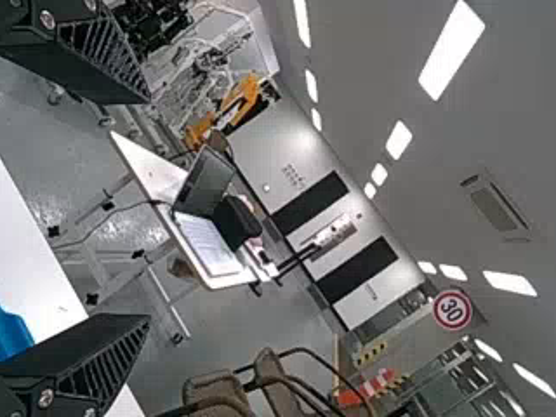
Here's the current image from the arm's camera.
Q1. The square vent would fall on which page of a book spread, right or left, if the image is printed as-is?
A1. right

Q2. Sweeping your eyes across from the right edge, would the square vent be seen after or before the midpoint?
A2. before

Q3. Using top-left origin pixel coordinates, which of the square vent or the round sign has the maximum vertical coordinate?
A3. the round sign

Q4. To make the laptop bump the round sign by a sideways shove, should the shove go leftward or rightward, as the camera sees it?
A4. rightward

Q5. Would moving the gripper leftward in the image take it from the round sign toward the laptop?
A5. yes

